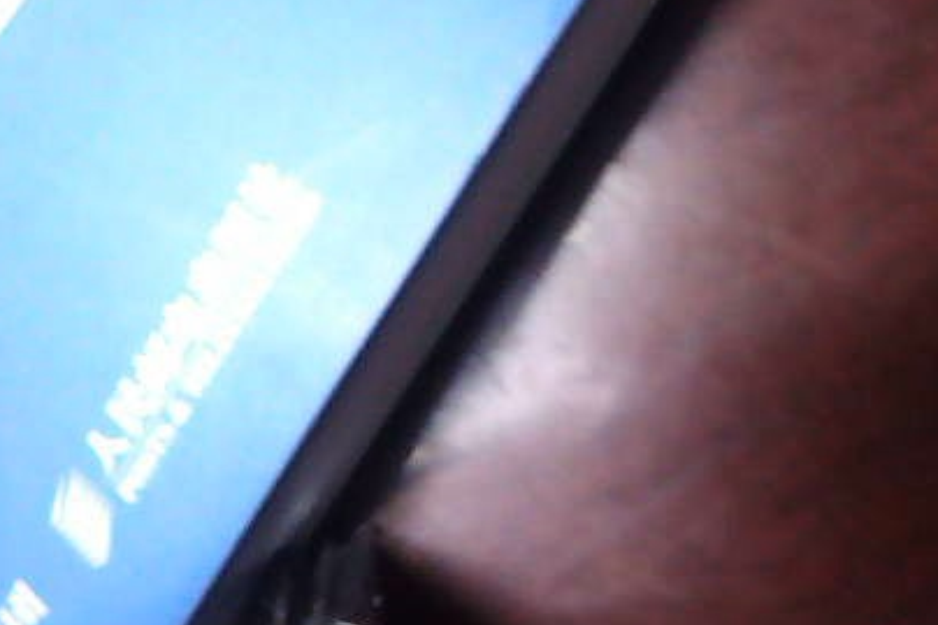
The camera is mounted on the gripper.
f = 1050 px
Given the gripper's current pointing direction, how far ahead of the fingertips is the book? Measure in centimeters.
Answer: Approx. 2.3 centimeters.
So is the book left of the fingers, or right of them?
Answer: I'd say left.
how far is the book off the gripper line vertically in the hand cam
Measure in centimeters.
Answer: 4.6 centimeters up in the wrist view.
